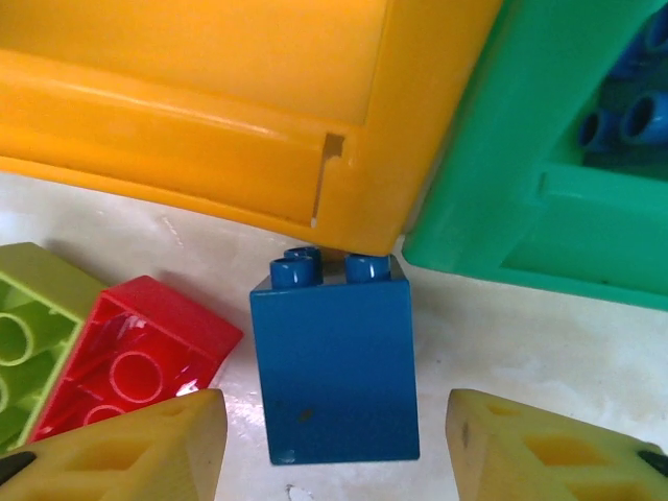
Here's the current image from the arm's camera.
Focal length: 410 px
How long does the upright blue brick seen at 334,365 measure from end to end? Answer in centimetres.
4.8 centimetres
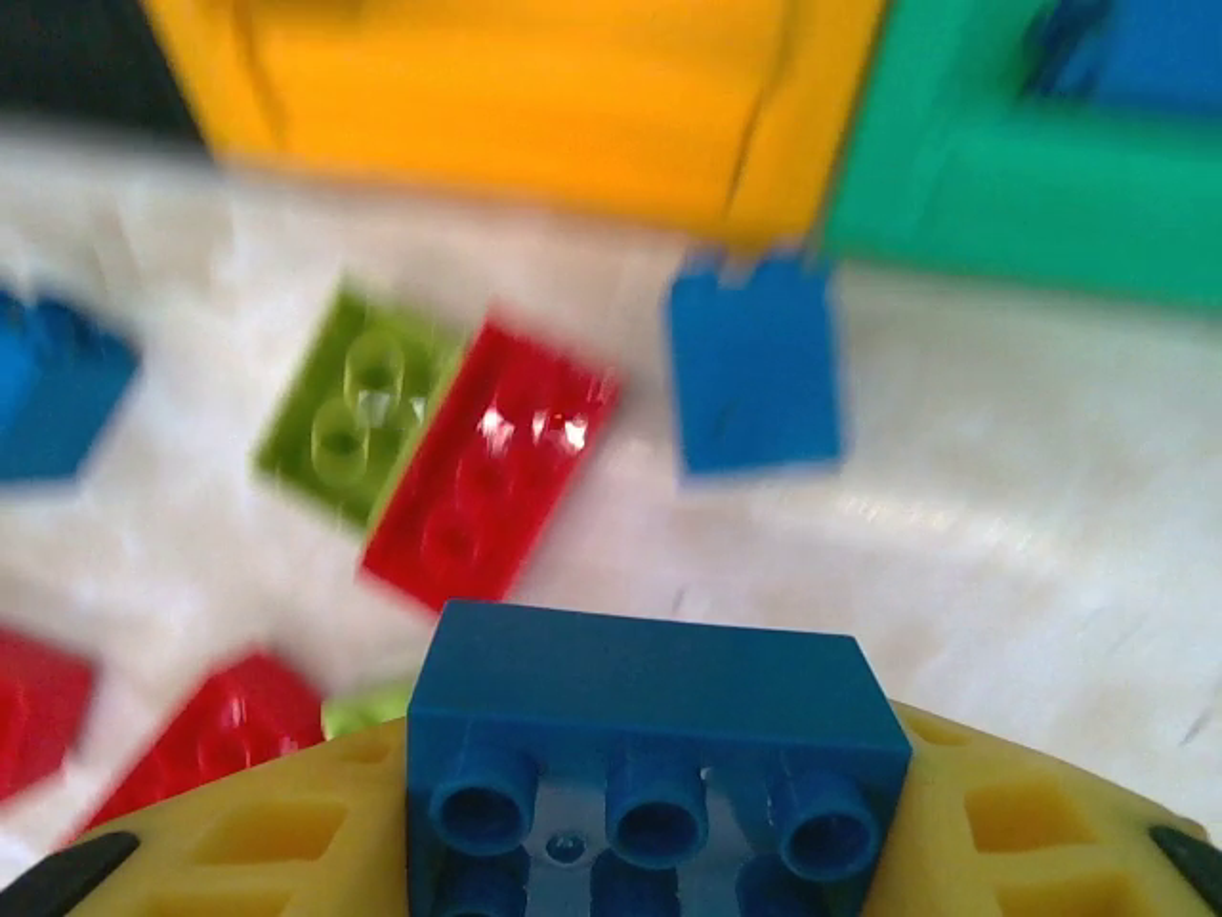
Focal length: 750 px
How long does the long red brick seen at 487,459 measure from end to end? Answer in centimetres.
6.2 centimetres
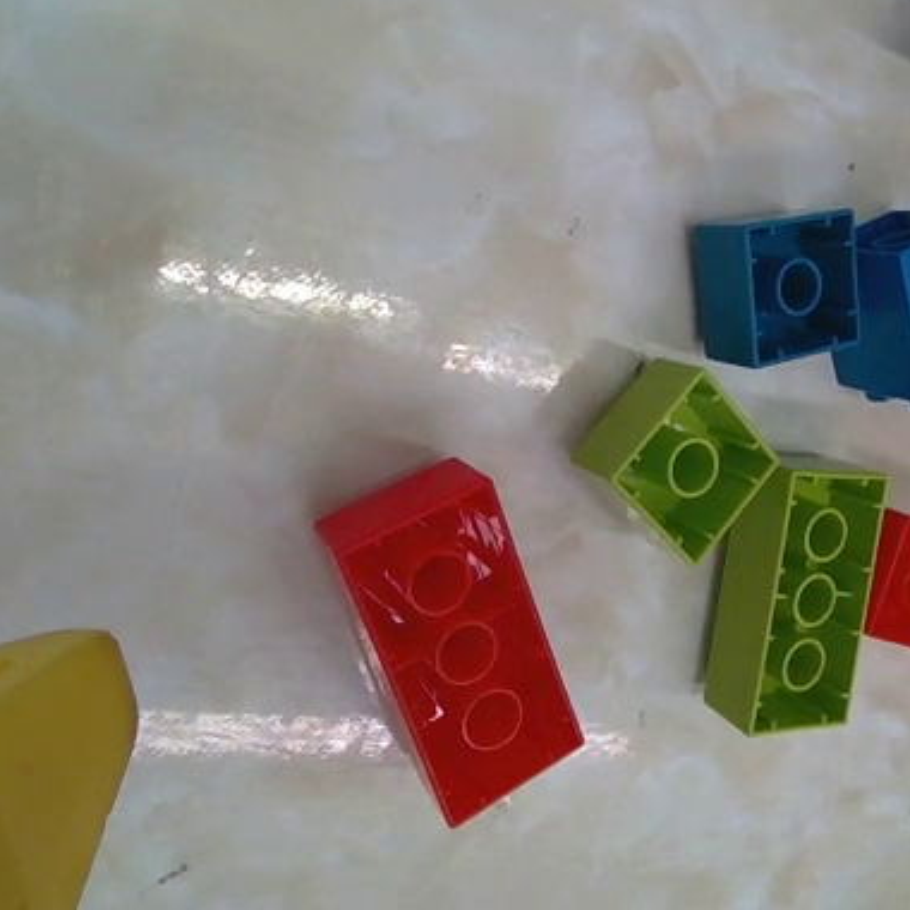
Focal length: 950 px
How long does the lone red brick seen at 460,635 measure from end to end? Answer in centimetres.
6.7 centimetres
